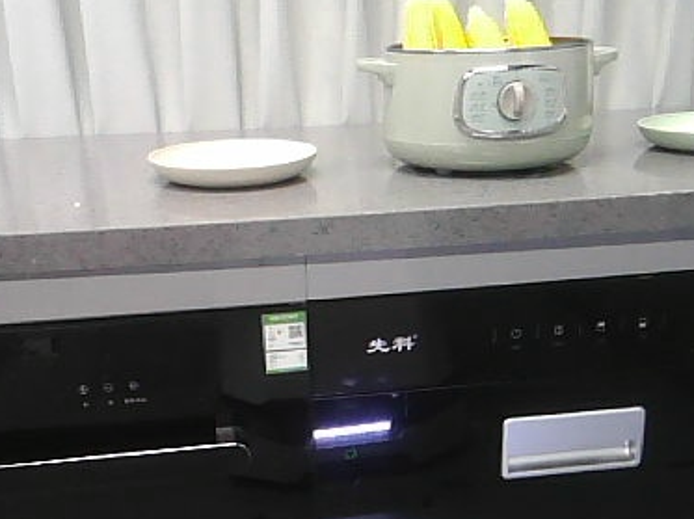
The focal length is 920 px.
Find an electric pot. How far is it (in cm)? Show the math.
Location: (477, 108)
Opposite edges: (386, 110), (592, 101)
Size in the image = √((592 − 386)² + (110 − 101)²) = 206 px
Actual size ≈ 23.1 cm
Depth = focal length × actual size / size in the image = 920 × 23.1 / 206 = 103.2 cm
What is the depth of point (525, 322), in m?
0.984
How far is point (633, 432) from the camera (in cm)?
105.7
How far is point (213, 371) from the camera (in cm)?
95.0
